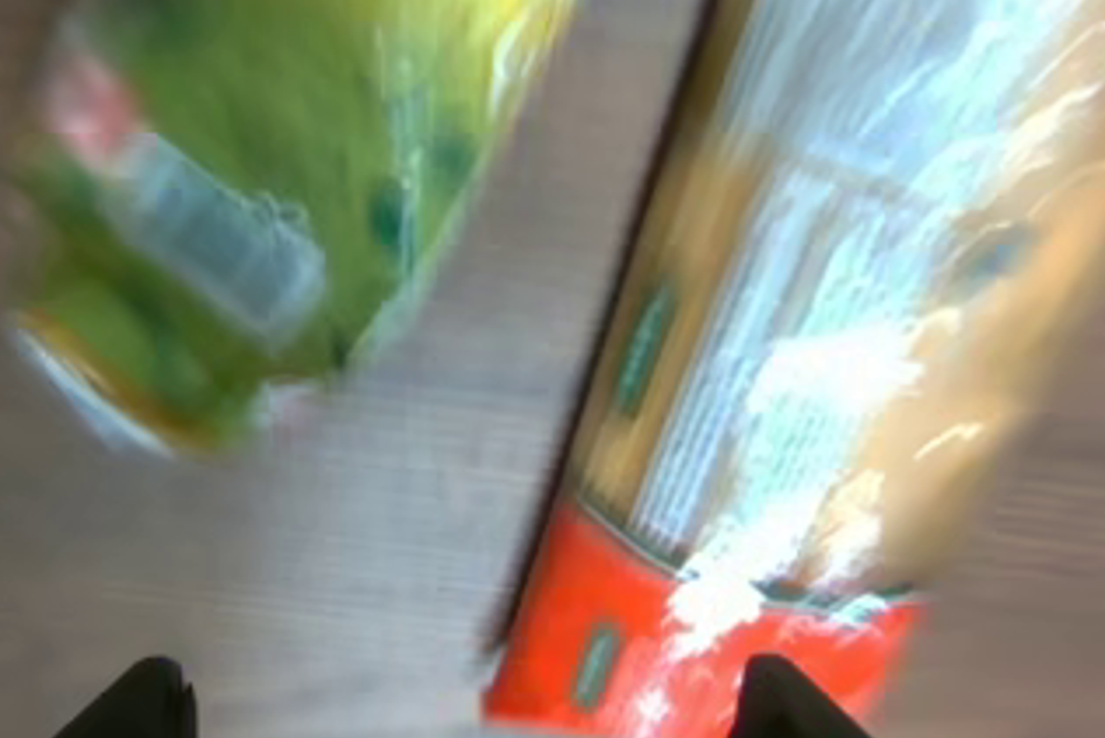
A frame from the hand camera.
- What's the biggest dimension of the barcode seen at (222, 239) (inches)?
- Approximately 1.5in.
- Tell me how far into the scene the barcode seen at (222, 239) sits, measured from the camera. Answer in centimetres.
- I'd say 18.7cm.
